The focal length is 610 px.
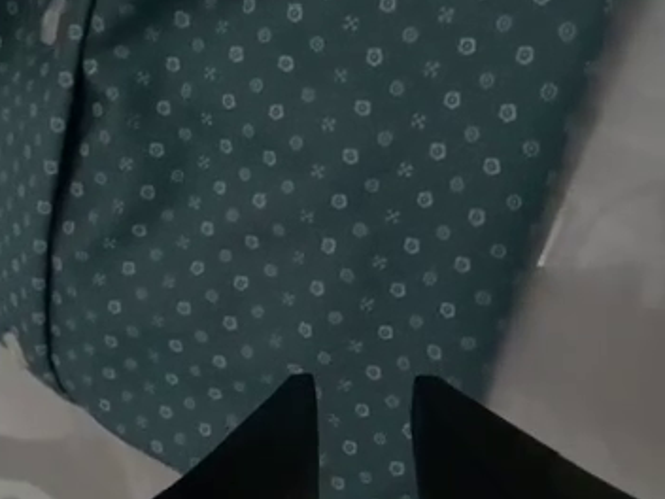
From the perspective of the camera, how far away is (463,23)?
5.35 inches

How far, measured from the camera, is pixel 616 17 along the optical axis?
4.71 inches

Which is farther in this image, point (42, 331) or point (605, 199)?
point (42, 331)

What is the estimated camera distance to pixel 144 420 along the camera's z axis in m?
0.189

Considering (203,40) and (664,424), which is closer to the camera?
(664,424)

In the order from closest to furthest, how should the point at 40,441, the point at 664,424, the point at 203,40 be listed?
the point at 664,424
the point at 203,40
the point at 40,441

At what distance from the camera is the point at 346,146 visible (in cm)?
15.2

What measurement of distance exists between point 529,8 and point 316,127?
0.055 meters

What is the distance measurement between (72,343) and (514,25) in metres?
0.162

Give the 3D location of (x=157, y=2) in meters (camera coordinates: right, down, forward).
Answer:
(-0.048, -0.067, 0.169)

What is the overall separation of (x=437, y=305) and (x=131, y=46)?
0.368 ft

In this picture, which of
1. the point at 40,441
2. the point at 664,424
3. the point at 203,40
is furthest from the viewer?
the point at 40,441

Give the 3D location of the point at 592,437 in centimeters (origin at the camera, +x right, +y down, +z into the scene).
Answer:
(5.3, 3.9, 12.5)

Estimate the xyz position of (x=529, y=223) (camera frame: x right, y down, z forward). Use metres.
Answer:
(0.041, -0.005, 0.130)

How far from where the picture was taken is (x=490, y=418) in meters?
0.085

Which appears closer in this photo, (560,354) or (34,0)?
(560,354)

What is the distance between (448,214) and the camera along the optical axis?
139mm

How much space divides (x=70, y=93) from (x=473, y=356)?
13.8cm

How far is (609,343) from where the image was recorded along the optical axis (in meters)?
0.123

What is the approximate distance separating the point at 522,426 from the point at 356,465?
0.142ft

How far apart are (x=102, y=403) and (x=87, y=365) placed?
14 mm

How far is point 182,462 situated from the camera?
182 mm

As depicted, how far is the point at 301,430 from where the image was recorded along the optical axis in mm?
79
